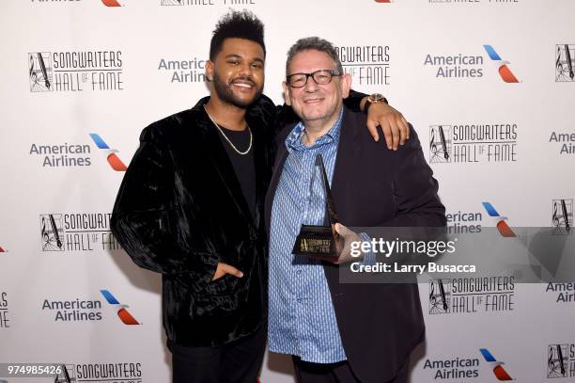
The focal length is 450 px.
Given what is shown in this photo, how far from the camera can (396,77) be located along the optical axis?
8.00ft

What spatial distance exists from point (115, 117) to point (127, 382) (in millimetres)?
1503

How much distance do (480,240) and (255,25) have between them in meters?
1.70

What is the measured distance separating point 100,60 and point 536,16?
2.37m

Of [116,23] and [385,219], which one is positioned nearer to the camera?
[385,219]

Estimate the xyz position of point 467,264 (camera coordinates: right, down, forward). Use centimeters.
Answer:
(112, 46, 279)

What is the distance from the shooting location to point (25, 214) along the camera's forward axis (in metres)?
2.44

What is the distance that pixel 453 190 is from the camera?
8.29ft

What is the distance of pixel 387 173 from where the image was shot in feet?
5.05

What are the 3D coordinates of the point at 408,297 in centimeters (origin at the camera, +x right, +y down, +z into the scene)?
(43, 38, 160)

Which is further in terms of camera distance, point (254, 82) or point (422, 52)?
point (422, 52)

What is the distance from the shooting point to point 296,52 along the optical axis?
5.47 feet

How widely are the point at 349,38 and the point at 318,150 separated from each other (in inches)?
41.7

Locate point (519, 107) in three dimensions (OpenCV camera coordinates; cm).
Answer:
(129, -47, 249)

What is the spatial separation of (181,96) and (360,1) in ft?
3.54

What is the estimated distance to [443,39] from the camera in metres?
2.43

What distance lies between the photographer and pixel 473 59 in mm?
2453

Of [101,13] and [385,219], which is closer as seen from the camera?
[385,219]

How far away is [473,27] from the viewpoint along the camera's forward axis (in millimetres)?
2436

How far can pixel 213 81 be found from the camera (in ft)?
6.12
